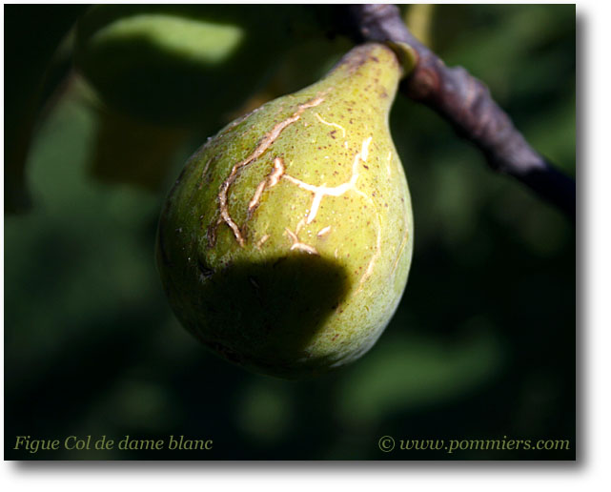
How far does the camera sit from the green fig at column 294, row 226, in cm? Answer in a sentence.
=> Measured from the camera, the green fig at column 294, row 226 is 16.3 cm away.
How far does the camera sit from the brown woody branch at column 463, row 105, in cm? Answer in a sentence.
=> Measured from the camera, the brown woody branch at column 463, row 105 is 20.0 cm away.
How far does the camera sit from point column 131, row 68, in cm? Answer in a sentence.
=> Measured from the camera, point column 131, row 68 is 21.2 cm away.
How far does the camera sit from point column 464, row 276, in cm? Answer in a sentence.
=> Measured from the camera, point column 464, row 276 is 29.8 cm away.
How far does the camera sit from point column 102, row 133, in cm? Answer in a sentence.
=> Measured from the camera, point column 102, row 133 is 24.3 cm away.
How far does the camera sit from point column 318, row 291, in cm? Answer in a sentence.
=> Measured from the camera, point column 318, row 291 is 16.7 cm away.
